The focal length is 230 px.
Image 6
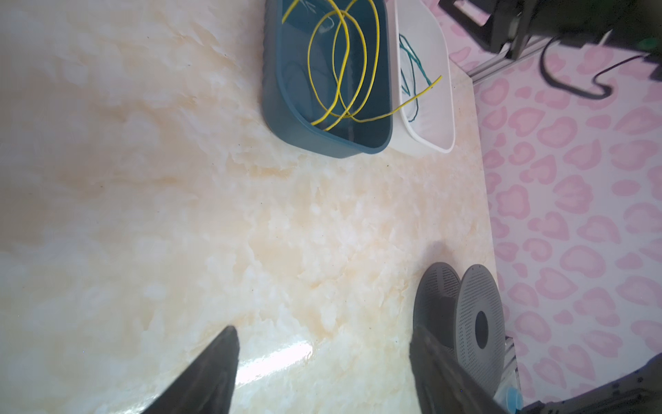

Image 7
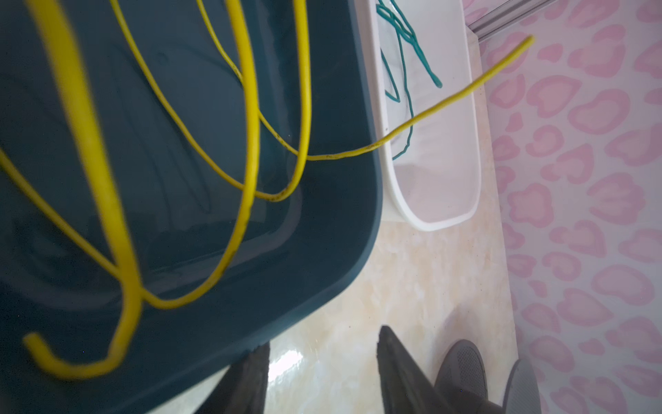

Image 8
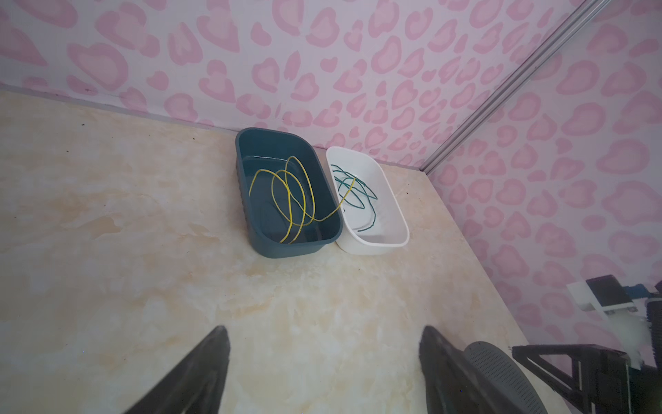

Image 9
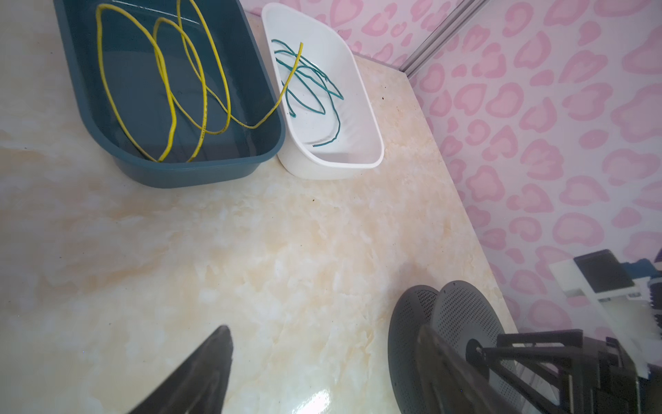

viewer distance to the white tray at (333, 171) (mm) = 303
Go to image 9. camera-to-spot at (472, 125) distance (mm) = 601
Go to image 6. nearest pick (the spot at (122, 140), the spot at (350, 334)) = spot at (122, 140)
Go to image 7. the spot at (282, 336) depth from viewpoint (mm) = 155
